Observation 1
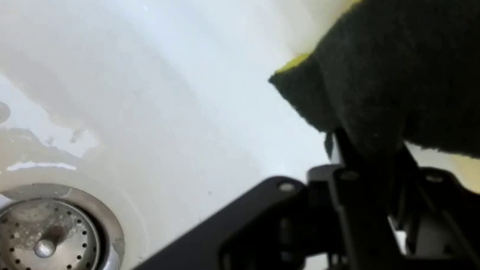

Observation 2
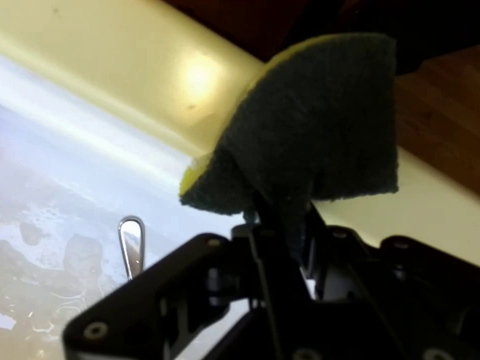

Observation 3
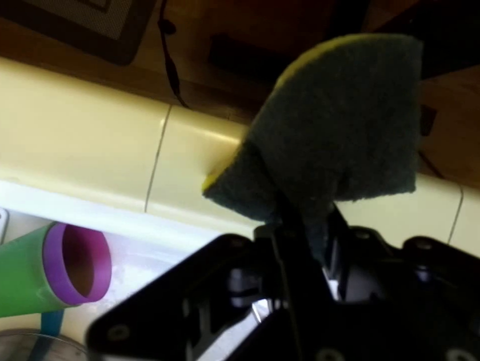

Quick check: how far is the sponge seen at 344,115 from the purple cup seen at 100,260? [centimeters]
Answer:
30.1 cm.
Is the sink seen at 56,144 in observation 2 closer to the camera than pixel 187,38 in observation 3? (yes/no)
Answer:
Yes.
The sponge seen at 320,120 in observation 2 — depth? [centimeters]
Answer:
12.4 cm.
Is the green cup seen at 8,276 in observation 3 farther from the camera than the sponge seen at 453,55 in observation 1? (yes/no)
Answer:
Yes.
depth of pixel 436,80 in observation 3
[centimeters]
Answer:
108.0 cm.
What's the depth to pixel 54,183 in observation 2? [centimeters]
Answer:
32.7 cm.
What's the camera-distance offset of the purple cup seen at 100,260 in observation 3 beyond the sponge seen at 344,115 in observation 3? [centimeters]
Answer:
22.7 cm.
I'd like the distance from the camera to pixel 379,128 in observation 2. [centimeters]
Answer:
12.8 cm.
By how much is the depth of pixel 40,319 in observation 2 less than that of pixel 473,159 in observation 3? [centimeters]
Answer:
78.2 cm.
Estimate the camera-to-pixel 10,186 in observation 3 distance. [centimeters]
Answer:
18.9 cm.
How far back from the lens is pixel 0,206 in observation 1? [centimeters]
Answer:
32.6 cm.
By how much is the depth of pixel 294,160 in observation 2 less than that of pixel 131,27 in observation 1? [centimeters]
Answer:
16.4 cm.
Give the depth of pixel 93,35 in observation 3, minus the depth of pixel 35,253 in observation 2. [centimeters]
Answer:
70.8 cm.
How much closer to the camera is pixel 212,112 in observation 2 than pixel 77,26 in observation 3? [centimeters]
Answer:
87.3 cm.
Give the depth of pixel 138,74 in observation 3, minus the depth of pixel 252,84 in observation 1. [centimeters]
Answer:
73.5 cm.
